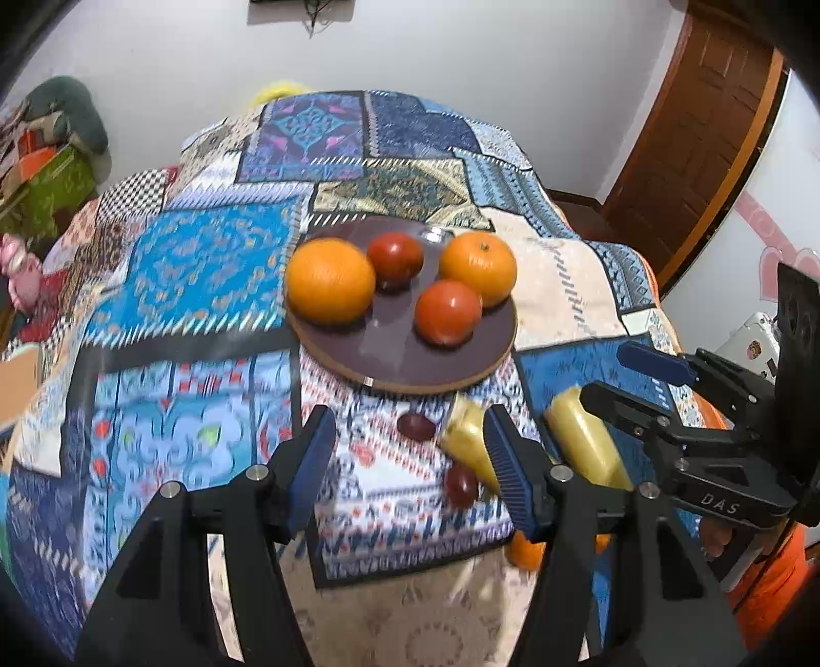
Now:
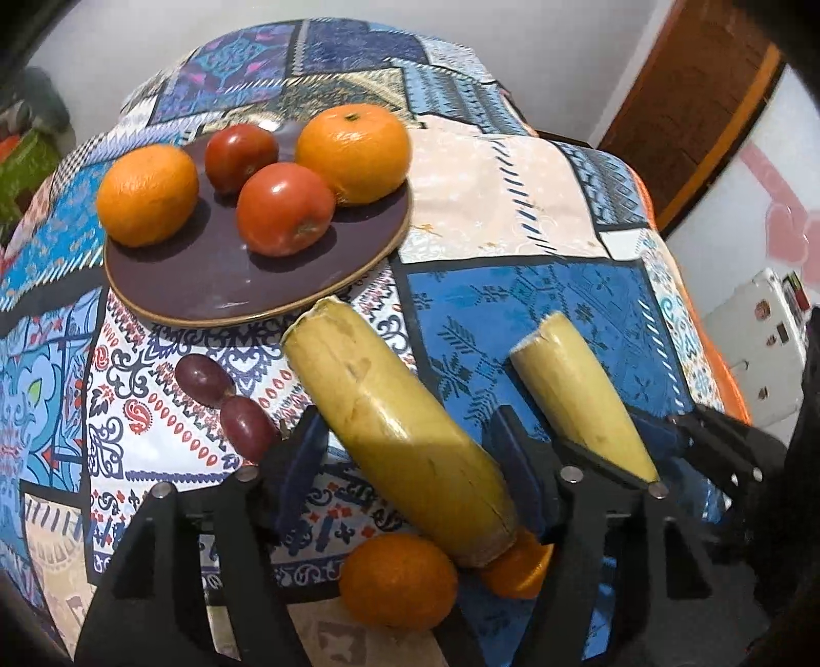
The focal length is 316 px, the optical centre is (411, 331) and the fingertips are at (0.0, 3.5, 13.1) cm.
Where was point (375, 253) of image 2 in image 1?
[506, 345]
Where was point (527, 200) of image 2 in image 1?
[577, 297]
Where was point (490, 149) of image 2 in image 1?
[552, 258]
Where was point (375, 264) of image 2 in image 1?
[507, 353]
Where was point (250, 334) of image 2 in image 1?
[435, 395]
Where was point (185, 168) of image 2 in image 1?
[367, 269]
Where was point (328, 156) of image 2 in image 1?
[474, 276]
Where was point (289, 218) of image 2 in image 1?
[463, 323]
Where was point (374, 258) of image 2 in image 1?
[507, 349]
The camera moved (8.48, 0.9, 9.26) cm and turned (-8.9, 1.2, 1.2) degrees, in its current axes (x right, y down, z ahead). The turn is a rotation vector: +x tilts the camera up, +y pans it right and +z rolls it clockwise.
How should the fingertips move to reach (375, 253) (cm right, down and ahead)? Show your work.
In image 1: (506, 345)
Lens distortion: small
Corrected for the turn = (506, 345) rotated by (8.9, -1.2, -1.2) degrees = (499, 294)
Parallax in x = 499 − 375 = 124 px
Pixels from centre = 499 − 411 = 88 px
Depth = (focal length × move right − pixels from centre × move ahead) / parallax = (316 × 8.48 − 88 × 9.26) / 124 = (2679.68 − 814.88) / 124 = 1864.8 / 124 = 15.0 cm
Right of the camera = (x − centre x) × depth / focal length = (375 − 411) × 15.0 / 316 = -1.7 cm
Down from the camera = (y − centre y) × depth / focal length = (253 − 331) × 15.0 / 316 = -3.7 cm
Offset = (right, down, depth) − fingertips = (-1.7, -3.7, 15.0) − (0.0, 3.5, 13.1) = (-1.7, -7.2, 1.9) cm
If I closed now, would that point be between the fingertips? no
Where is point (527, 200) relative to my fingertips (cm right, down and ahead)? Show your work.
In image 1: (577, 297)
Lens distortion: too large to triangulate
Depth by eye ≈ 20.4 cm
Right of the camera ≈ 8.5 cm
Down from the camera ≈ -9.5 cm
Offset = (right, down, depth) − fingertips = (8.5, -9.5, 20.4) − (0.0, 3.5, 13.1) = (8.5, -13.0, 7.3) cm
If I closed now, would that point be between the fingertips? no
